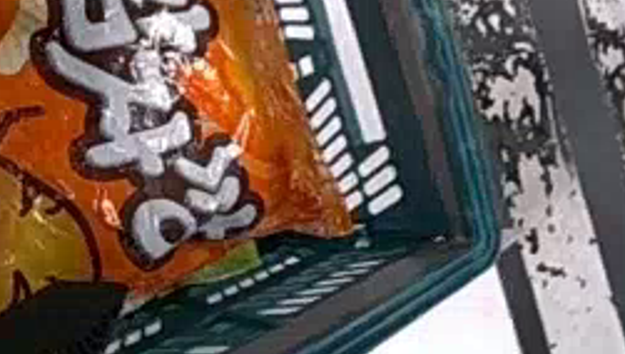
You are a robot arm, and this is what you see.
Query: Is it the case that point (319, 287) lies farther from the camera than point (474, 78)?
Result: No
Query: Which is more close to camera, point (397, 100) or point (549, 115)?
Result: Point (397, 100)
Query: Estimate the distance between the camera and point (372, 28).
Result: 0.217m
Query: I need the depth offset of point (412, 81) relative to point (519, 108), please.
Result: -1.490m
